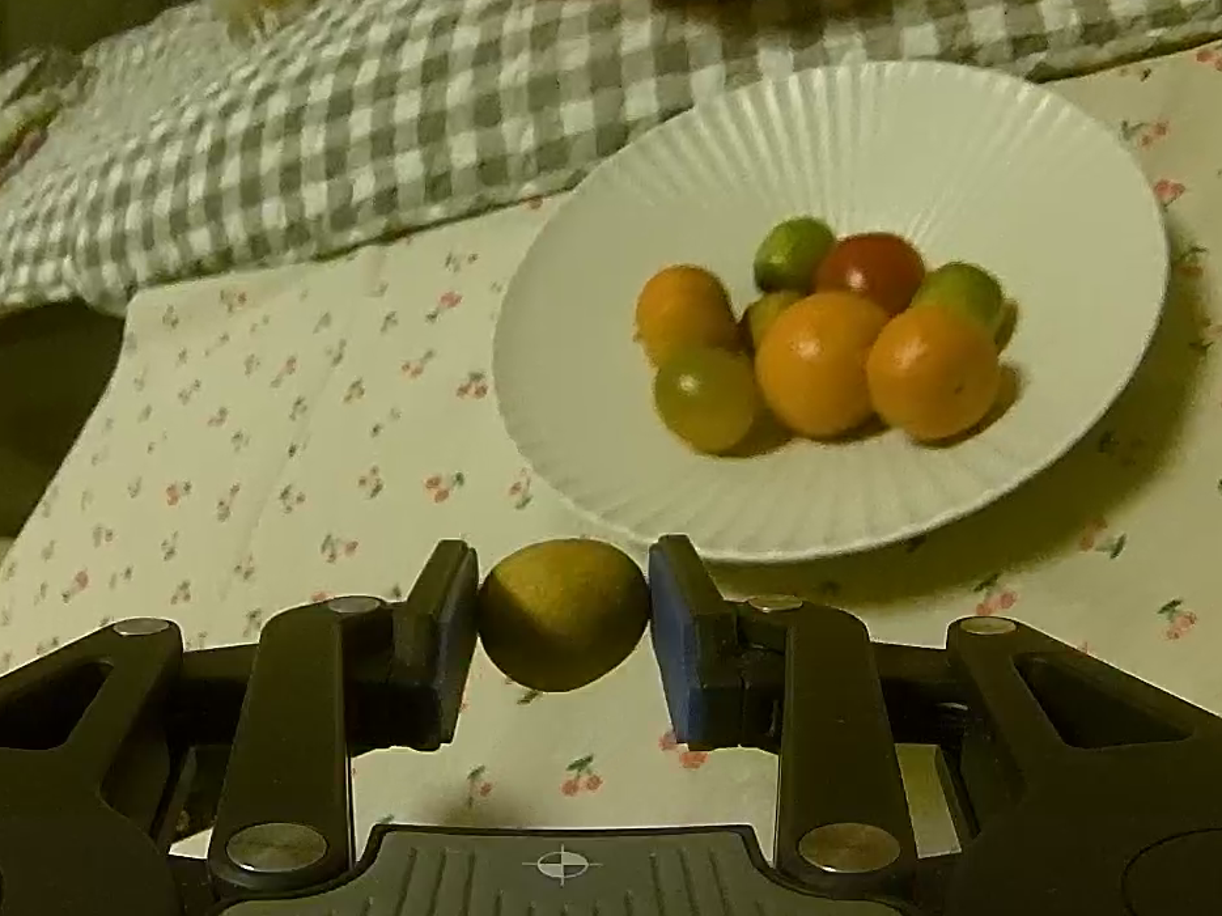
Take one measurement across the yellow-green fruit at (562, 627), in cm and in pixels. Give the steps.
True span ~ 2.0 cm
Endpoints: (562, 539), (562, 690)
Apparent span = 690 - 539 = 151 px
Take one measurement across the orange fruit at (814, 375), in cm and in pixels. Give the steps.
True span ~ 4.0 cm
Endpoints: (805, 435), (829, 292)
Apparent span = sqrt((829 - 805)**2 + (435 - 292)**2) = 145 px
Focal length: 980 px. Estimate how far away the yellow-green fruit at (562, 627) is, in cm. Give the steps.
Distance = focal length * true span / apparent span = 980 * 2.0 / 151 = 13.0 cm
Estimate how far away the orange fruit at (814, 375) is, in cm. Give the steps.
Distance = focal length * true span / apparent span = 980 * 4.0 / 145 = 27.0 cm
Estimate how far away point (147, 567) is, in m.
0.392
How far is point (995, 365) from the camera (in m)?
0.234
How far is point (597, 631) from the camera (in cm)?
12.1
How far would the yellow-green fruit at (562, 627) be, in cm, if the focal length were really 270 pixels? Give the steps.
Distance = focal length * true span / apparent span = 270 * 2.0 / 151 = 3.6 cm
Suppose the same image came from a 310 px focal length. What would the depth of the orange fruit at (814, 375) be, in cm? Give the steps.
Distance = focal length * true span / apparent span = 310 * 4.0 / 145 = 8.6 cm
